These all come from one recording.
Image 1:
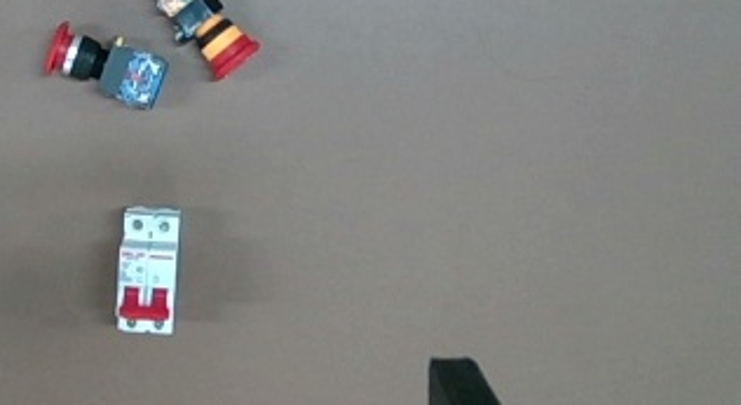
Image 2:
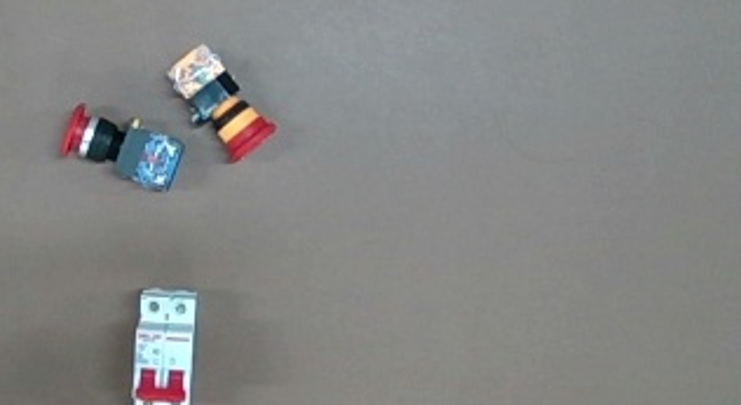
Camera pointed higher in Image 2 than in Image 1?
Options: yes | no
yes

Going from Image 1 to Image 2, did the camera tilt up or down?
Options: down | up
up

